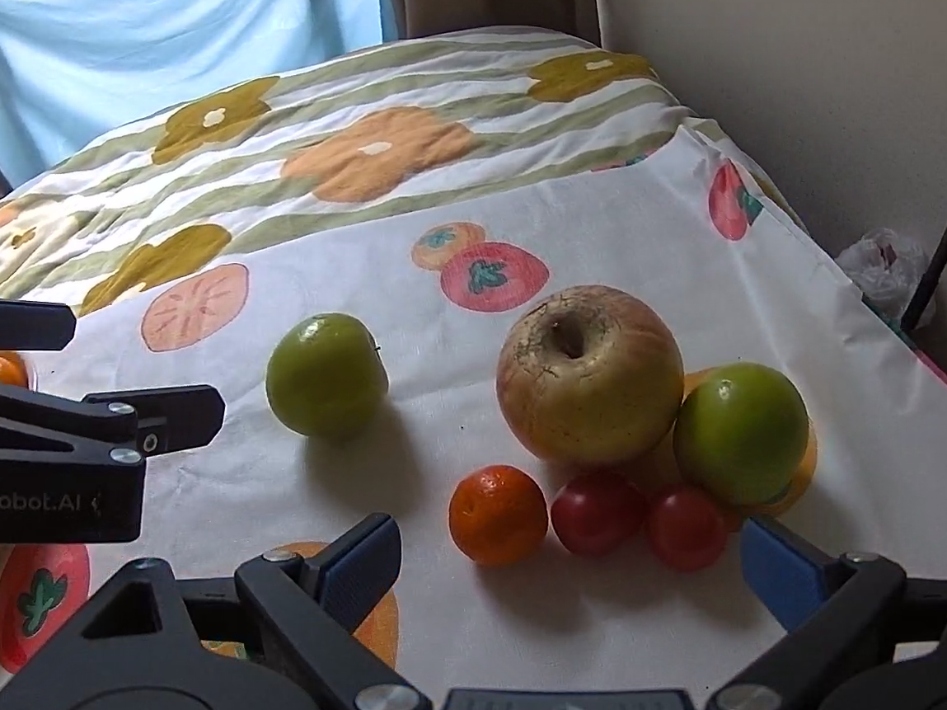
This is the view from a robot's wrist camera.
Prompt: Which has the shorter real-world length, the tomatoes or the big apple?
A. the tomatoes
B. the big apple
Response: A

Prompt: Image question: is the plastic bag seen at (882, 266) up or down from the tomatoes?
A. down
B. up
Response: B

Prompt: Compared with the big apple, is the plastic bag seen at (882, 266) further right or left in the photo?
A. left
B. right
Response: B

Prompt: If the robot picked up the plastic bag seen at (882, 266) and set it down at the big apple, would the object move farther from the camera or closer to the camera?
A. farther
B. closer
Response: B

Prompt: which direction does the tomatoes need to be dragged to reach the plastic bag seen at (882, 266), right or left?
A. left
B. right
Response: B

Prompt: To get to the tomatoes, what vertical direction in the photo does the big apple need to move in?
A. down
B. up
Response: A

